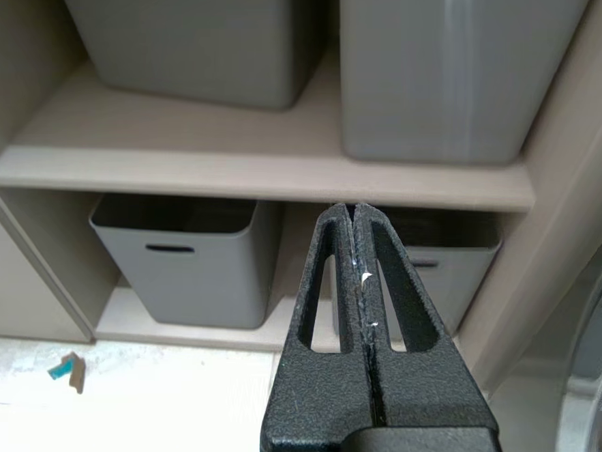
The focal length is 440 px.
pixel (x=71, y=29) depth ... 30.6 in
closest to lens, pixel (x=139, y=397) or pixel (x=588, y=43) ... pixel (x=588, y=43)
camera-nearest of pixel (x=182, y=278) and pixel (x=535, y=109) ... pixel (x=535, y=109)
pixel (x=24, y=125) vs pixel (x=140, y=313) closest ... pixel (x=24, y=125)
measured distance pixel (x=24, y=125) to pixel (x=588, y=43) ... 29.2 in
